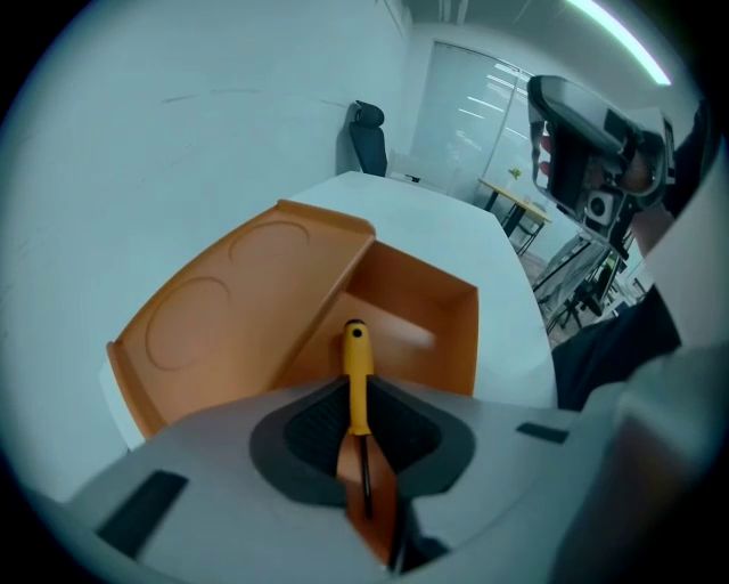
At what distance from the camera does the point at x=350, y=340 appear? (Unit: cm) 13.8 cm
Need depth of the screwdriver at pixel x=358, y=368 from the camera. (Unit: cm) 12.4 cm
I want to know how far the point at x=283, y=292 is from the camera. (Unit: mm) 124 mm
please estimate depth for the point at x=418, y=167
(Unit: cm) 70.5 cm
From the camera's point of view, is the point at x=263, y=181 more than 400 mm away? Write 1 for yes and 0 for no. 1
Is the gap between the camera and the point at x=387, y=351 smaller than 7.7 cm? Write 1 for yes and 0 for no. 0
